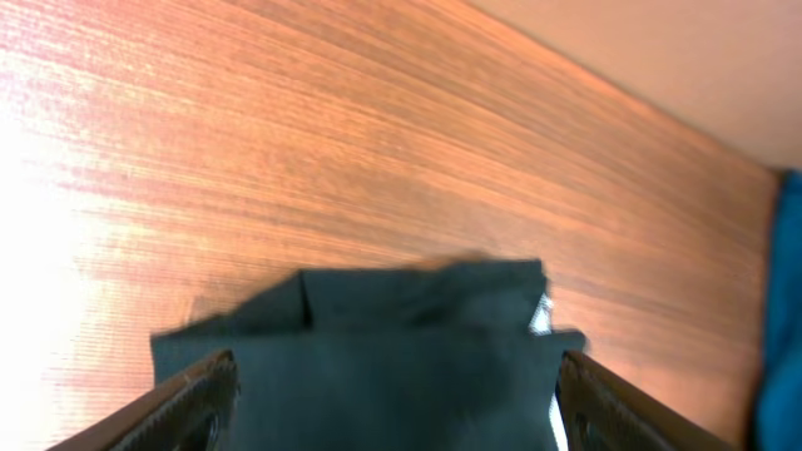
Robot, how far are your fingertips from the black cloth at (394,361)? -> approx. 16.8 centimetres
